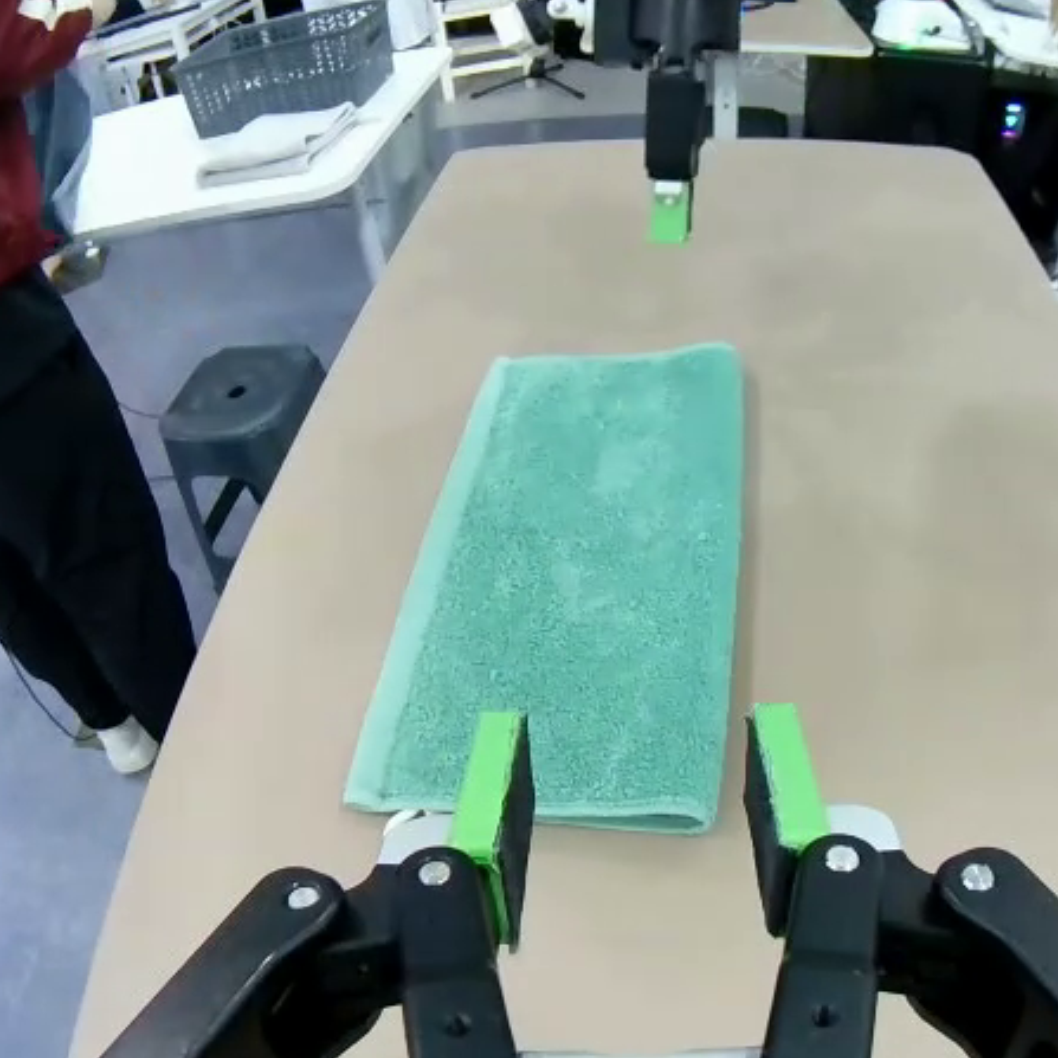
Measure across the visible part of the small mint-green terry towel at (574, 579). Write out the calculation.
True size ≈ 18.4 cm
Edges: (416, 569), (735, 591)
Apparent size = √((735 - 416)² + (591 - 569)²) = 320 px
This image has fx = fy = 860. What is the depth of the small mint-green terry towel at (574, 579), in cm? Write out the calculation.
Depth = focal length · true size / apparent size = 860 · 18.4 / 320 = 49.4 cm
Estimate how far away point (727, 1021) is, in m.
0.318
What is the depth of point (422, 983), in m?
0.082
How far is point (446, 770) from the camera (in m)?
0.403
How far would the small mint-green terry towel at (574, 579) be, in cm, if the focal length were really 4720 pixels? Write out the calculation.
Depth = focal length · true size / apparent size = 4720 · 18.4 / 320 = 271.4 cm
